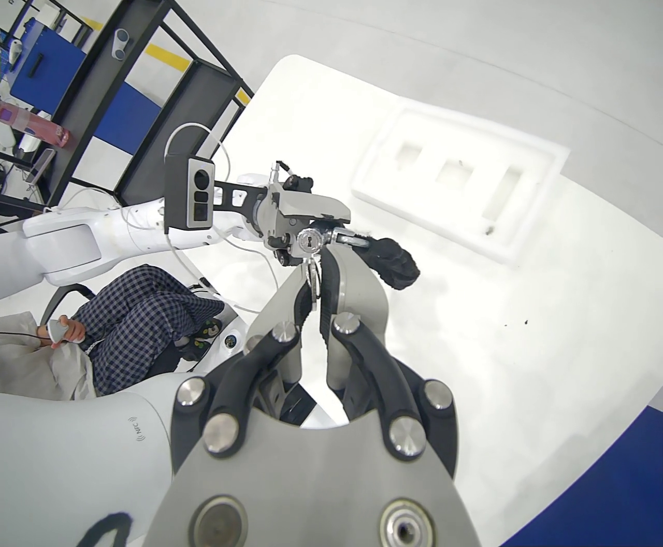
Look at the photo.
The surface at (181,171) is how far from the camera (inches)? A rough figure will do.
About 9 inches.

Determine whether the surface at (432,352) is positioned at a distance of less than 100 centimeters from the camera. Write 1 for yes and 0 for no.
1

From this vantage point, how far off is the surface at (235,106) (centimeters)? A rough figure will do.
About 141 centimeters.

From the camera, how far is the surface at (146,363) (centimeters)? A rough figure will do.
About 80 centimeters.

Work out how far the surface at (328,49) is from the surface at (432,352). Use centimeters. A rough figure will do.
About 155 centimeters.

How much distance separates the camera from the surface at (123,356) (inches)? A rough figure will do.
About 30 inches.

